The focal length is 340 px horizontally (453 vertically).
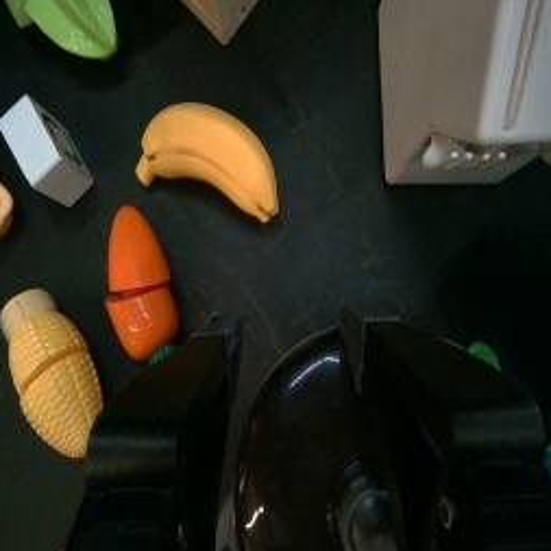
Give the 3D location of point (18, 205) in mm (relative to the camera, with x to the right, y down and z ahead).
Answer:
(-176, -36, 232)

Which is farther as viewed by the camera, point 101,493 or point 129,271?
point 129,271

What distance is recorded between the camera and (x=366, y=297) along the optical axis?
0.224 meters

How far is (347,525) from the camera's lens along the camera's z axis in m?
0.136

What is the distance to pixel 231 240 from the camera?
0.750 feet

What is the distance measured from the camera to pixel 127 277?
0.196 m

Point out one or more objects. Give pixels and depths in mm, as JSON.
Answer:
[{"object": "corn cob", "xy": [51, 369], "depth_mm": 189}, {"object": "dark pot", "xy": [345, 445], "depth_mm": 149}, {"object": "banana", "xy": [210, 157], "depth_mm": 206}, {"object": "carrot", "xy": [138, 282], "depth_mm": 197}, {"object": "small white block", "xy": [46, 147], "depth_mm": 197}]

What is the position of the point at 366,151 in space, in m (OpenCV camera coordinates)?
(0.062, -0.063, 0.232)

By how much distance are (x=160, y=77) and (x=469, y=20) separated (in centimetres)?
19.3

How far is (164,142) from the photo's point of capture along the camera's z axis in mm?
209

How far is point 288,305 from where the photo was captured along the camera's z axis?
0.224 meters

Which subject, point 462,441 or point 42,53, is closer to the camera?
point 462,441

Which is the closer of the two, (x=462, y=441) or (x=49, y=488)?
(x=462, y=441)

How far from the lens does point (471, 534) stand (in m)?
0.067

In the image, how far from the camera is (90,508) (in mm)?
72

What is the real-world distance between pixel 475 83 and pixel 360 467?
0.121 meters

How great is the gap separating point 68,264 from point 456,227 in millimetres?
261

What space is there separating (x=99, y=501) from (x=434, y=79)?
17.2 centimetres
